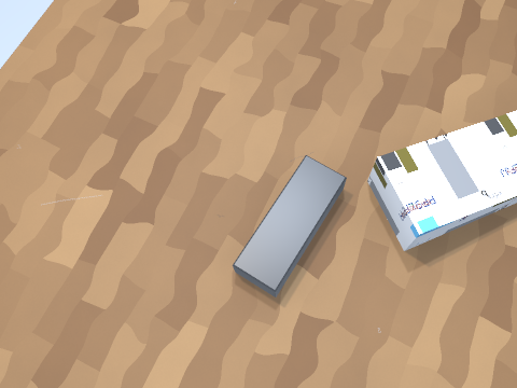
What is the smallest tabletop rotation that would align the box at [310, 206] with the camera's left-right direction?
57°.
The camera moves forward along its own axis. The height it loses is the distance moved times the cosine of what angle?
21°.
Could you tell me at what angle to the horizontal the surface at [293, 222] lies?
0°.
